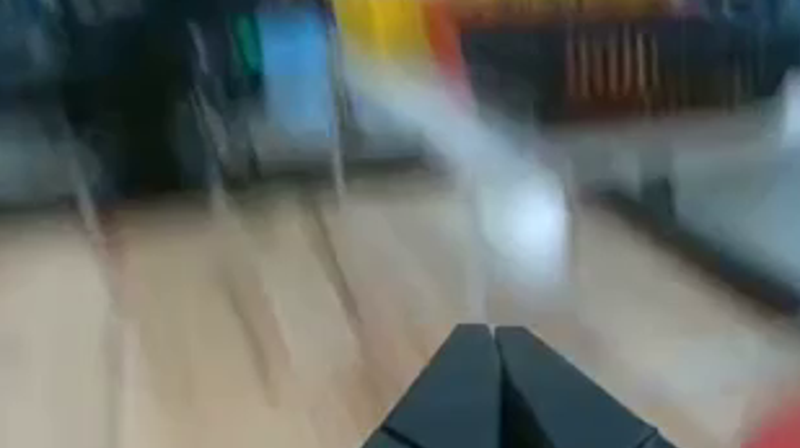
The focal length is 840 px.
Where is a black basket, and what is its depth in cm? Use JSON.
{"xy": [656, 66], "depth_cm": 37.0}
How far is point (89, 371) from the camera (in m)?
0.469
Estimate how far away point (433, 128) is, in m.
0.426
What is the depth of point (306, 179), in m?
0.770
